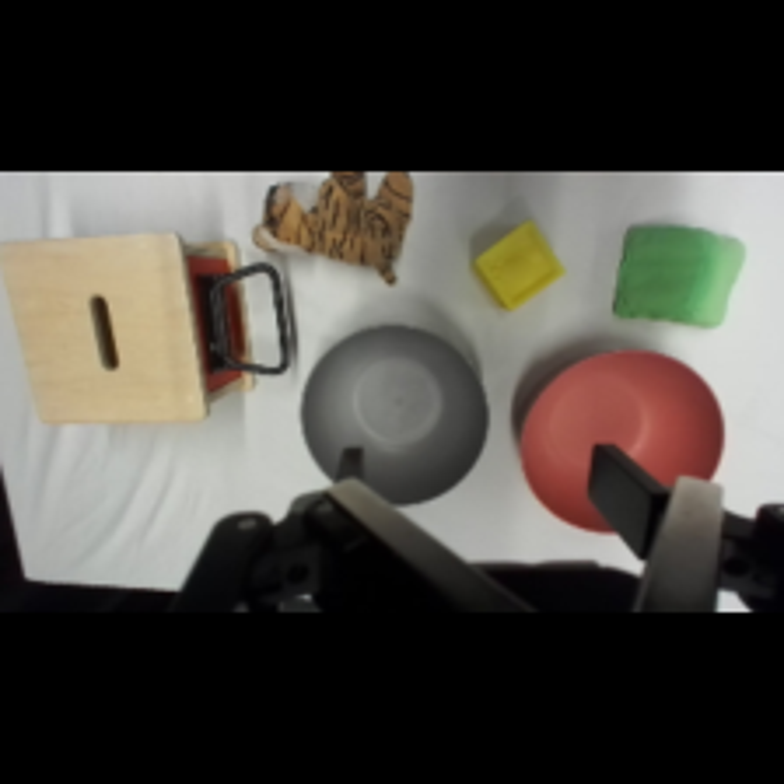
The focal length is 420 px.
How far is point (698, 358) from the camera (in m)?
0.41
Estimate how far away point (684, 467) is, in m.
0.40
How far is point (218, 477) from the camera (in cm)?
48.5
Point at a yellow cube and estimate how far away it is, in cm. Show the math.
Position in the image: (519, 264)
Edges: (492, 287), (548, 245)
Size in the image = √((548 − 492)² + (287 − 245)²) = 70 px
Real size ≈ 5.6 cm
Distance = focal length × real size / size in the image = 420 × 5.6 / 70 = 33.6 cm
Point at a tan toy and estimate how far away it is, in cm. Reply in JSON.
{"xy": [337, 222], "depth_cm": 34.3}
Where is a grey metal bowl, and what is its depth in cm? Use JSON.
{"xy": [414, 411], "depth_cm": 44.5}
